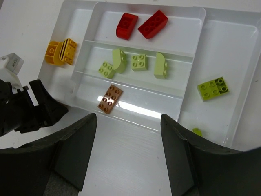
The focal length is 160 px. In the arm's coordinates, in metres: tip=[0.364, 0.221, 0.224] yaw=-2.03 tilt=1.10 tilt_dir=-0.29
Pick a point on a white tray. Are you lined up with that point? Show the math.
White tray: pixel (191, 10)
Going straight down, the gripper lands at: (163, 124)
Offset right in the image ≈ 0.072 m
Offset up in the image ≈ 0.230 m
Image right, in the arm's axes = (cos(yaw), sin(yaw)) = (cos(-2.03), sin(-2.03)) = (-0.443, -0.896)
Image up, in the arm's axes = (-sin(yaw), cos(yaw)) = (0.896, -0.443)
Move = offset right × image right + offset up × image up = 0.072 × (-0.443, -0.896) + 0.230 × (0.896, -0.443) = (0.174, -0.166) m
Target = tip + move = (0.364, 0.221) + (0.174, -0.166) = (0.538, 0.055) m
Distance to move = √(0.174² + (-0.166)²) = 0.240 m
Lined up (within 0.02 m)? 0.240 ≥ 0.02, so no
